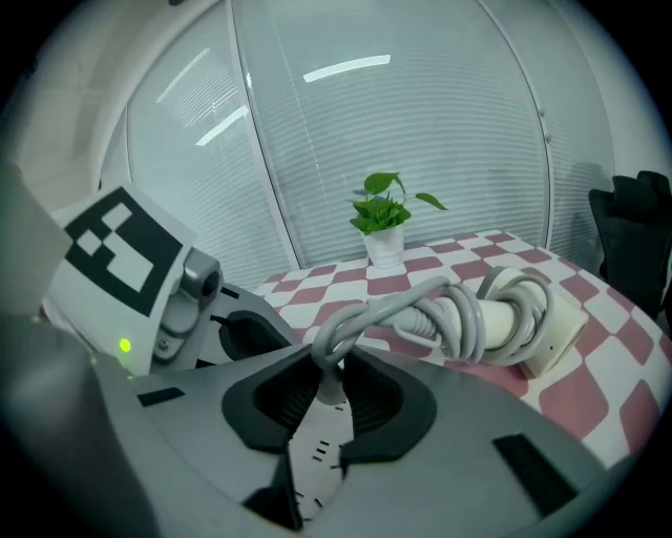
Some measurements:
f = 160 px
Between pixel (x=294, y=234) and pixel (x=359, y=169), the object deeper in the scene is pixel (x=294, y=234).
Pixel (x=224, y=215) lies at a distance from pixel (x=285, y=372) of about 714 mm.
Pixel (x=383, y=288) sits 301 mm from the camera.
The distance from the camera to pixel (x=204, y=303) is 86 mm.
